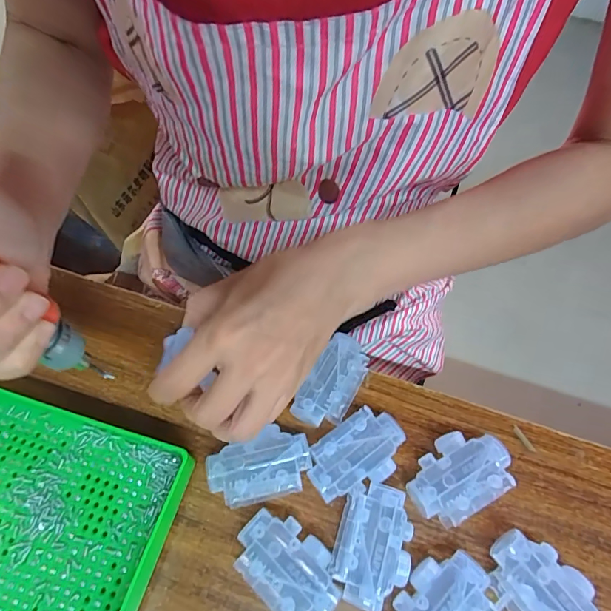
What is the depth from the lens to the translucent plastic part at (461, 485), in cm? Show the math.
Opposite edges: (415, 505), (503, 445)
True size parallel to the image plane ~ 7.3 cm
Size in the image = sqrt((503 - 415)**2 + (505 - 445)**2) = 107 px
Focal length ~ 430 px
Distance = focal length * true size / size in the image = 430 * 7.3 / 107 = 29.3 cm
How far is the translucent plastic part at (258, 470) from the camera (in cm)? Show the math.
Opposite edges: (207, 481), (309, 452)
True size parallel to the image plane ~ 7.4 cm
Size in the image = sqrt((309 - 207)**2 + (481 - 452)**2) = 106 px
Distance = focal length * true size / size in the image = 430 * 7.4 / 106 = 30.0 cm
